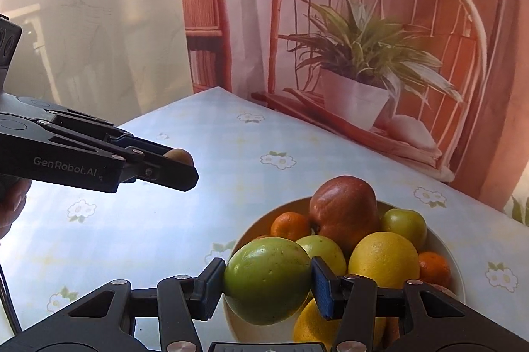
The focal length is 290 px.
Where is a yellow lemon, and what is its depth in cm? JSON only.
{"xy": [384, 256], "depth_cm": 17.6}
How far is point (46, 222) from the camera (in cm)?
28.3
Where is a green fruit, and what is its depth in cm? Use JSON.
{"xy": [268, 274], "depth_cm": 11.4}
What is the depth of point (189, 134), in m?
0.432
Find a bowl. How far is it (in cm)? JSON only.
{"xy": [281, 331], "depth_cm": 19.4}
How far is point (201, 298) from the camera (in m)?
0.093
